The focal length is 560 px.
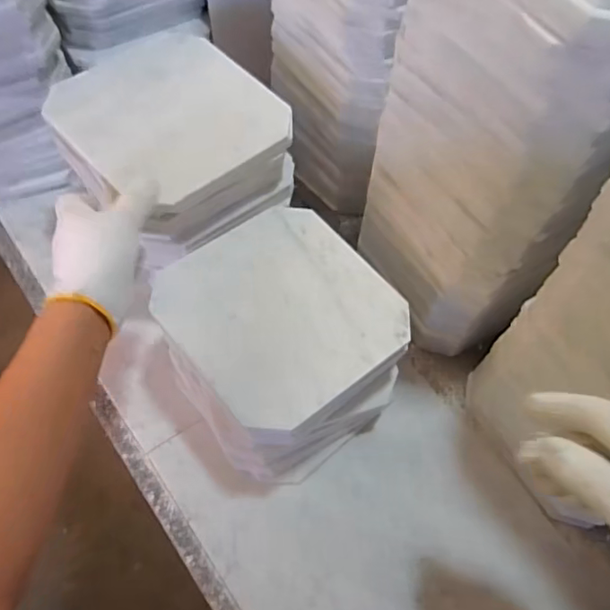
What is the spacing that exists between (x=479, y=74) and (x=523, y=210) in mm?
118

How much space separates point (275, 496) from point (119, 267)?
28.5 centimetres

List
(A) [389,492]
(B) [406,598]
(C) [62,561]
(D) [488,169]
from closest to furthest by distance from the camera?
(D) [488,169] < (B) [406,598] < (A) [389,492] < (C) [62,561]

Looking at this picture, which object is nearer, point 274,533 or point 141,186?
point 141,186

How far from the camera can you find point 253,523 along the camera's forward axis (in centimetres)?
53.6

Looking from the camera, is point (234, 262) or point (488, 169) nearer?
point (488, 169)

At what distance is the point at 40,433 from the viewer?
1.101 ft

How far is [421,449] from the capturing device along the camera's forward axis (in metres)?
0.598

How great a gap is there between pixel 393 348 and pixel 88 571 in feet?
3.525

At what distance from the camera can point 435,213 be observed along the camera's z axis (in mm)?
543

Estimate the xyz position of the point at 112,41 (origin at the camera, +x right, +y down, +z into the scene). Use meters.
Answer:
(-0.240, -0.322, 0.703)

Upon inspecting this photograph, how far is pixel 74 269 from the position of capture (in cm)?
38.7

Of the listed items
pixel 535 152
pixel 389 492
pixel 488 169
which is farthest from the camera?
pixel 389 492

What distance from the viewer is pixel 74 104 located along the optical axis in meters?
0.554

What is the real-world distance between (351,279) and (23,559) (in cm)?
36.0

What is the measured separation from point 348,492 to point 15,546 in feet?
1.116

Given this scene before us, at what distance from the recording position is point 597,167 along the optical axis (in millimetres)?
416

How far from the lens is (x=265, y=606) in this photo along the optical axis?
500mm

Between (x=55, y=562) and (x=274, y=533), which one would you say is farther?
(x=55, y=562)

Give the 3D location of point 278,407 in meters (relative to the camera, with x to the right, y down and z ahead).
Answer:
(-0.023, 0.088, 0.459)

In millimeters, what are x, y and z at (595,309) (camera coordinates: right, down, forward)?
(208, 5, 412)

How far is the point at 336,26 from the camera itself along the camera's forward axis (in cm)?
57.7

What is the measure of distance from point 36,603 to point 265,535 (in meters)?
0.969
